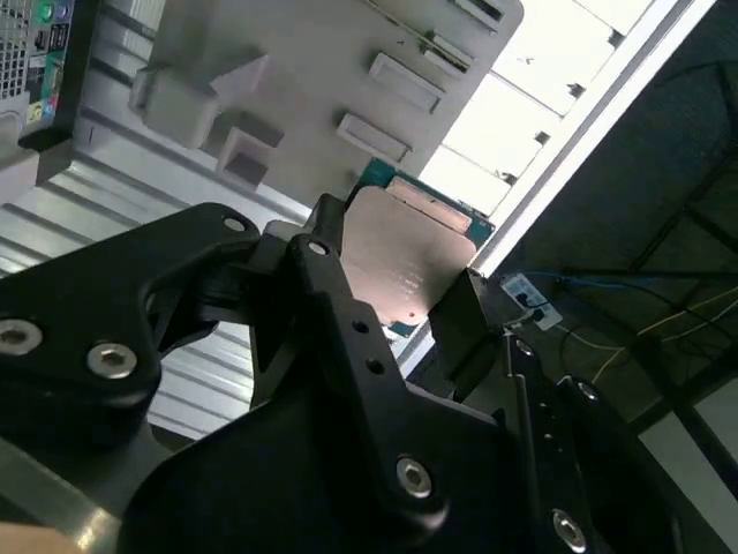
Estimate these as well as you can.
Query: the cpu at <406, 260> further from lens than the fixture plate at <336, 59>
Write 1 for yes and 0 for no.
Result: 0
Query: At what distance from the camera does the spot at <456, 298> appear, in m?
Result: About 0.150 metres.
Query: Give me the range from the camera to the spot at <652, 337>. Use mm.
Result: About 1450 millimetres.
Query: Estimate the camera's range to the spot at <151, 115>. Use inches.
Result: About 12.4 inches.
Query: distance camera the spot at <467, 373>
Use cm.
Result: About 13.0 centimetres.
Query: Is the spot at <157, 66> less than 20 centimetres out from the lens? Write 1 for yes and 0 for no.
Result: 0
